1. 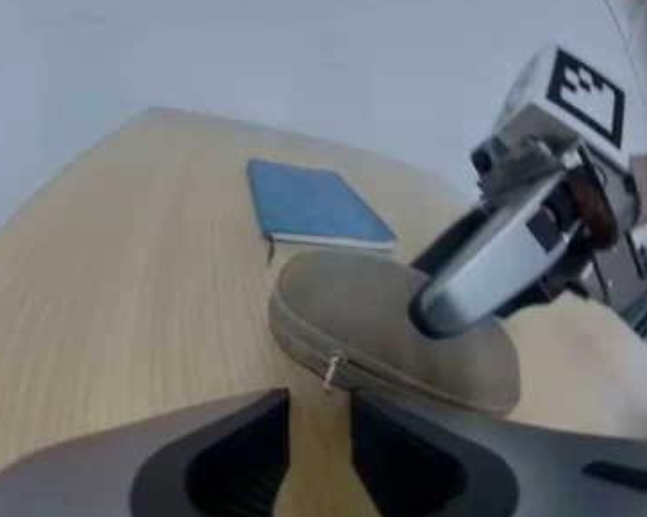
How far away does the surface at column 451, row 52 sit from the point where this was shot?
0.711 m.
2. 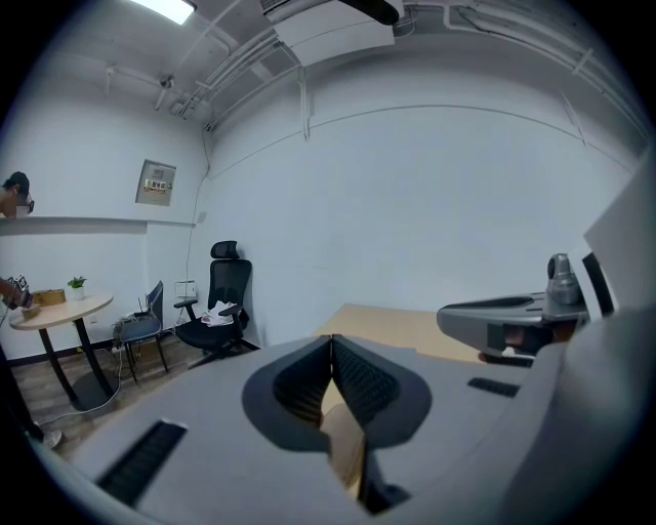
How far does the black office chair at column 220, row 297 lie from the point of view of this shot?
1.284 m.
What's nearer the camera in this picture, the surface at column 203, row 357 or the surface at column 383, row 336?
The surface at column 383, row 336.
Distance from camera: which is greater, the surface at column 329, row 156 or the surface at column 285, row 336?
The surface at column 285, row 336.
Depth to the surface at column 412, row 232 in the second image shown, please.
0.799 m.
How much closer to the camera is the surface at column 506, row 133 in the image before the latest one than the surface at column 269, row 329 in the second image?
1.154 m.
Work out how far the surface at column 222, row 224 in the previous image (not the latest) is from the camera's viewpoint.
0.234 m.
